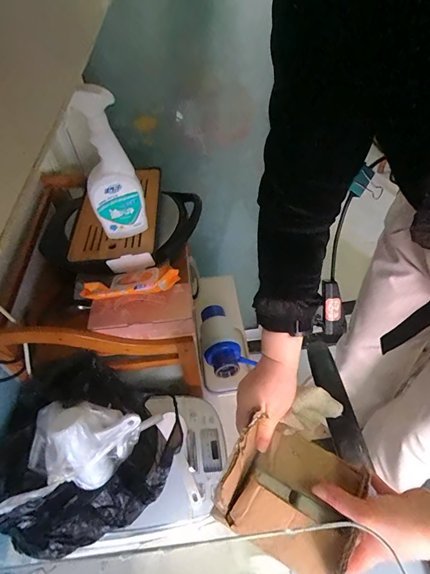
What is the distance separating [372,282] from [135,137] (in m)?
0.80

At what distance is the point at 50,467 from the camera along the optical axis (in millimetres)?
562

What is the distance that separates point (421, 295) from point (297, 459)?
32.2 cm

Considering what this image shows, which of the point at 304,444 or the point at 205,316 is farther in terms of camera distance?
the point at 205,316

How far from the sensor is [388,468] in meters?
0.69

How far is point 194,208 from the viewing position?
788 mm

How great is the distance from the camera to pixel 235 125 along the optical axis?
1.33 metres

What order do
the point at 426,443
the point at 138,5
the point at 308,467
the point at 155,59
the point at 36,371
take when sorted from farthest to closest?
the point at 155,59 > the point at 138,5 > the point at 36,371 > the point at 426,443 > the point at 308,467

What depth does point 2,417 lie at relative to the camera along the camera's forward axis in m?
0.62

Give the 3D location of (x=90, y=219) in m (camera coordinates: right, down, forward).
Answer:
(-0.278, -0.149, 0.737)

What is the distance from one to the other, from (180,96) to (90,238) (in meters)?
0.68

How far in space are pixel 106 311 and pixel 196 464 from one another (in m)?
0.37

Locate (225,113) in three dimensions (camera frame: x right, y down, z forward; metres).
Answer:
(0.042, -0.669, 1.278)

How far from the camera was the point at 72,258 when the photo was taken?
68.0cm

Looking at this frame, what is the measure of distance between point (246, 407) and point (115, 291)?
333 millimetres

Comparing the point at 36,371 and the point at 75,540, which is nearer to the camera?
the point at 75,540

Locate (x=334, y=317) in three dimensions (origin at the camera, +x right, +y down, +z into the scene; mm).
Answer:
(152, 38, 423)

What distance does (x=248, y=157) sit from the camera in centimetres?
143.1

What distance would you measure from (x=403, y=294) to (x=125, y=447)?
553mm

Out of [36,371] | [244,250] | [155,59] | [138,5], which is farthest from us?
[244,250]

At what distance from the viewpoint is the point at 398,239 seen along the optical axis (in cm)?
51.3

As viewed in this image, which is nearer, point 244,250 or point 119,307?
point 119,307

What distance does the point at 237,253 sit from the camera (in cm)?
168.4
